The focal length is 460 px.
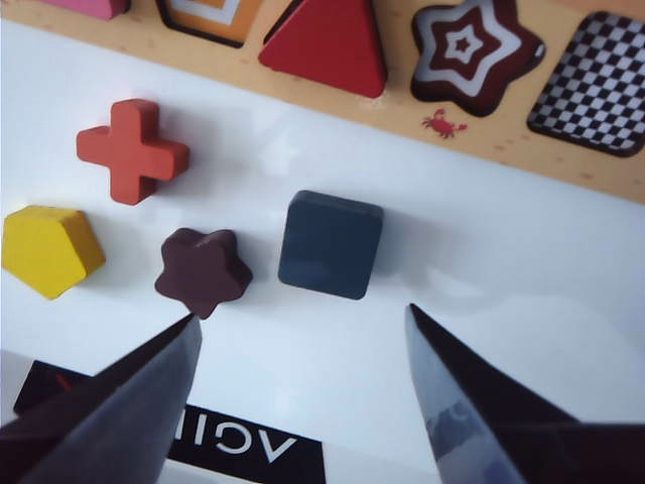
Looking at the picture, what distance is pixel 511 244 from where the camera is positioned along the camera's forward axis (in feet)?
0.517

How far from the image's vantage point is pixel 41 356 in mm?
204

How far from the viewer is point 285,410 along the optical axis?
0.201 metres

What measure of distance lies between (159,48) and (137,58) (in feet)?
0.042

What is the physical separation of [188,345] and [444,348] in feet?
0.192

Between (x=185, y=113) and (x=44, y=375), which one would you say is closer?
(x=185, y=113)

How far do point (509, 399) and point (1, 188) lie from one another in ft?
0.610

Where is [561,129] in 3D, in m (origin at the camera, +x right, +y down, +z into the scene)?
(0.068, -0.032, 0.135)

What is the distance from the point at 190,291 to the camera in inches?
6.58

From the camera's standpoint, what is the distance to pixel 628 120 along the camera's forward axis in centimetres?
12.9

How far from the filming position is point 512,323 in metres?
0.170

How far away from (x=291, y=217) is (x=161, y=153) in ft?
0.152

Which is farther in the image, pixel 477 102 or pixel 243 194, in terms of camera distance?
pixel 243 194

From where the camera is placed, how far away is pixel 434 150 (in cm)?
14.7

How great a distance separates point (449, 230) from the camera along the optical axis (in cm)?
15.8

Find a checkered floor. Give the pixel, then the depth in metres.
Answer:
(595, 85), 0.124 metres

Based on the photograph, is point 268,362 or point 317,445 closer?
point 268,362

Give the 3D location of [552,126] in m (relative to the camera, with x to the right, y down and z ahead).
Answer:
(0.065, -0.033, 0.134)
